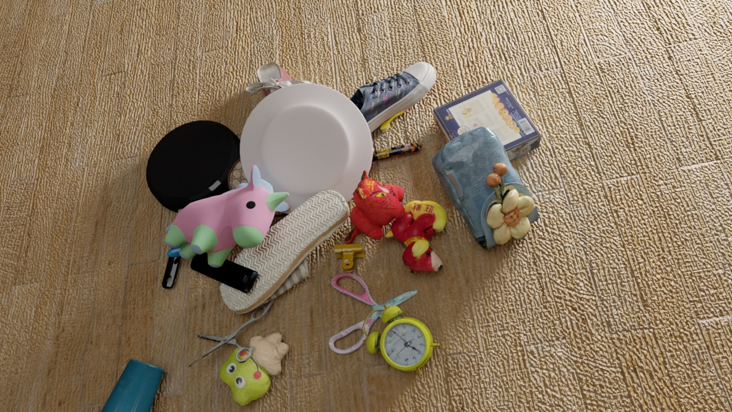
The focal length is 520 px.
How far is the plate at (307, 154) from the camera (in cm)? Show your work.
Edge pixels: (239, 147), (373, 147)
Physical size across the view ≈ 24.3 cm
Apparent size = 373 - 239 = 134 px
Depth = focal length · physical size / apparent size = 520 · 24.3 / 134 = 94.3 cm
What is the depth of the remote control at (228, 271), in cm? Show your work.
Edge pixels: (193, 257), (254, 284)
Physical size across the view ≈ 11.6 cm
Apparent size = √((254 - 193)² + (284 - 257)²) = 67 px
Depth = focal length · physical size / apparent size = 520 · 11.6 / 67 = 90.0 cm
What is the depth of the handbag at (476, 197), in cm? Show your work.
Edge pixels: (440, 149), (495, 246)
Physical size across the view ≈ 18.0 cm
Apparent size = √((495 - 440)² + (246 - 149)²) = 112 px
Depth = focal length · physical size / apparent size = 520 · 18.0 / 112 = 83.6 cm
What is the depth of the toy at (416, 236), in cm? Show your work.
Edge pixels: (416, 200), (416, 272)
Physical size across the view ≈ 12.1 cm
Apparent size = 272 - 200 = 72 px
Depth = focal length · physical size / apparent size = 520 · 12.1 / 72 = 87.4 cm
